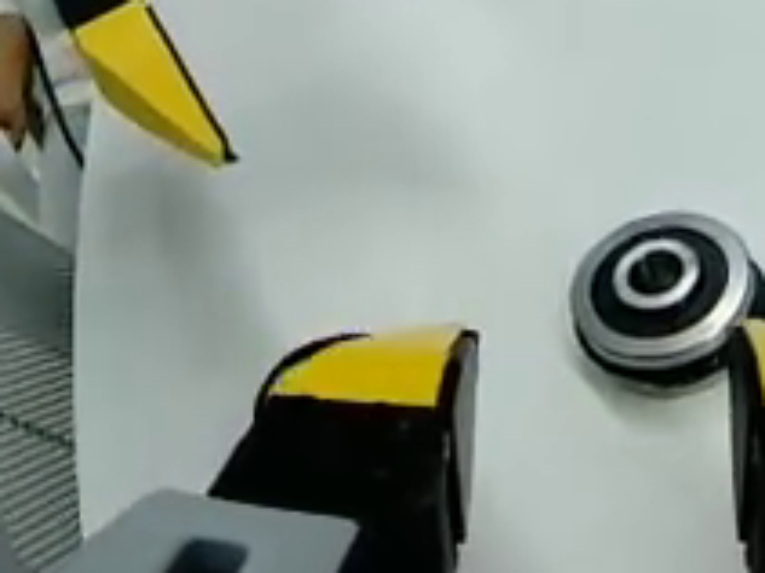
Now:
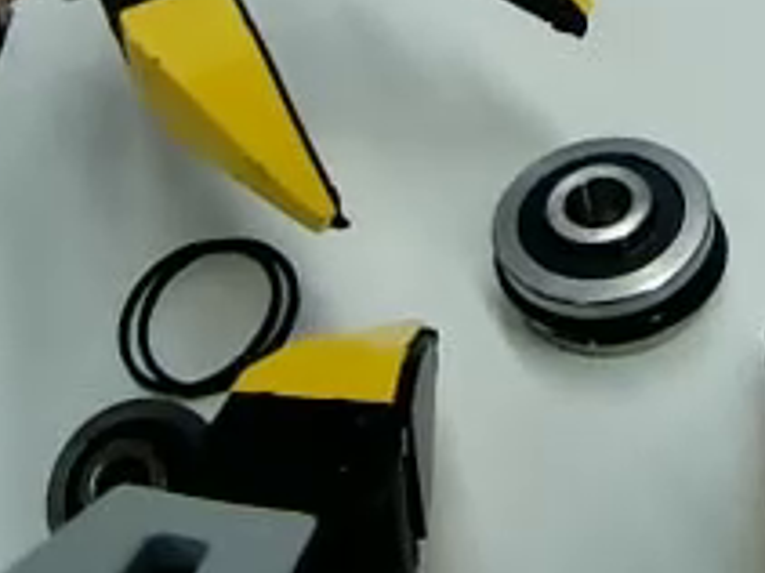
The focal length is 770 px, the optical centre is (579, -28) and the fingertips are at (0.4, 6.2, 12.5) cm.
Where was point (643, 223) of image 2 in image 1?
[694, 286]
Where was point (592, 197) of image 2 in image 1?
[651, 268]
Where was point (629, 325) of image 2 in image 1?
[687, 371]
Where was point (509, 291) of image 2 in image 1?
[588, 351]
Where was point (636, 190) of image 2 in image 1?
[686, 258]
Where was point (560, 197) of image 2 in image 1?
[624, 270]
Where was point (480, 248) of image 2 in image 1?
[562, 316]
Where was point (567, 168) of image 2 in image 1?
[628, 244]
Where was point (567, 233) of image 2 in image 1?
[632, 301]
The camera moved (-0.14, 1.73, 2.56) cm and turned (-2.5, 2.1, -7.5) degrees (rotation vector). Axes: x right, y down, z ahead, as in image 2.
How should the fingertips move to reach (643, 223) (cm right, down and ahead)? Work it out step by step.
Match in image 1: (694, 286)
Lens distortion: too large to triangulate
Estimated depth ≈ 13.2 cm
Right of the camera ≈ 1.1 cm
Down from the camera ≈ 4.5 cm
From the fingertips = (right, down, depth) − fingertips = (1.1, 4.5, 13.2) − (0.4, 6.2, 12.5) = (0.7, -1.7, 0.7) cm
Would the fingertips close on that exact spot? maybe
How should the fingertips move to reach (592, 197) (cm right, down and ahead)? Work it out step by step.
Match in image 1: (651, 268)
Lens distortion: too large to triangulate
Estimated depth ≈ 14.0 cm
Right of the camera = (x − centre x) × depth ÷ focal length = (592 − 579) × 14.0 ÷ 770 = 0.2 cm
Down from the camera = (y − centre y) × depth ÷ focal length = (197 − (-28)) × 14.0 ÷ 770 = 4.1 cm
From the fingertips = (right, down, depth) − fingertips = (0.2, 4.1, 14.0) − (0.4, 6.2, 12.5) = (-0.2, -2.1, 1.5) cm
Would the fingertips close on that exact spot? no
